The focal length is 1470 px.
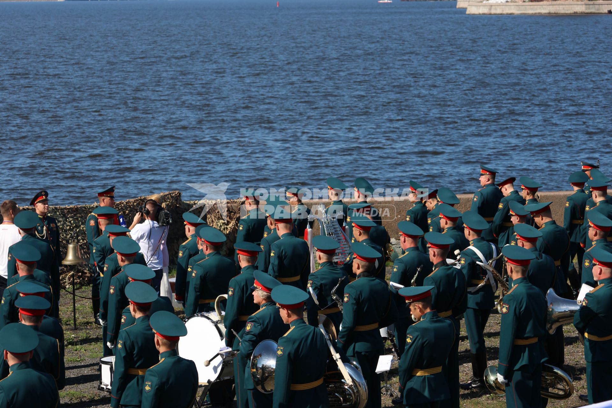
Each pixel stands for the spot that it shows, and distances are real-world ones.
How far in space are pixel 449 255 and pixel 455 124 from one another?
57.5 m

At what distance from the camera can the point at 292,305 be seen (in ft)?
39.5

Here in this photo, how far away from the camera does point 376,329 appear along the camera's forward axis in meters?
14.7

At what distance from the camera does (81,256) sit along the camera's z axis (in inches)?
845

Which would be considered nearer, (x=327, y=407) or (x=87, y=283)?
(x=327, y=407)

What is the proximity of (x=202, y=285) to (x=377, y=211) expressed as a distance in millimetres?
11281

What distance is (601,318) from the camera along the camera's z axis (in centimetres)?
1442

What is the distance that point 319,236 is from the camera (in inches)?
632

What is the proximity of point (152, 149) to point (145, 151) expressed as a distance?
0.96 meters

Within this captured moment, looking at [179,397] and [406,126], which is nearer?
[179,397]

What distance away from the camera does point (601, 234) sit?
17.6 meters

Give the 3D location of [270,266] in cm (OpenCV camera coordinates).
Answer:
(-42, 75, 1756)

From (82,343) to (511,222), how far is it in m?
6.61

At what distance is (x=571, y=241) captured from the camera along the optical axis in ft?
74.6

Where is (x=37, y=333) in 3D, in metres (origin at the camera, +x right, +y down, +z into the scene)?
(-2.24, 1.08, 12.32)

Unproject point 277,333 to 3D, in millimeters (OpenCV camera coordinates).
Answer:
(-254, 1165, 13242)

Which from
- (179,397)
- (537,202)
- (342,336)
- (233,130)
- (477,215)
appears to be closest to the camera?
(179,397)

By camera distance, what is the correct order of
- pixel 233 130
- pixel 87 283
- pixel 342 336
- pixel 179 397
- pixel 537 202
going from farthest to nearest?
1. pixel 233 130
2. pixel 87 283
3. pixel 537 202
4. pixel 342 336
5. pixel 179 397

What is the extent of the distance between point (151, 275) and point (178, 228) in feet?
44.5

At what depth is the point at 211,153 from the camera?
65.1 m

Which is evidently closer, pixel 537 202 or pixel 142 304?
pixel 142 304

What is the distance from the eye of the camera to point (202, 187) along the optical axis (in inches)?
2117

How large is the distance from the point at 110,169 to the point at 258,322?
4628 centimetres
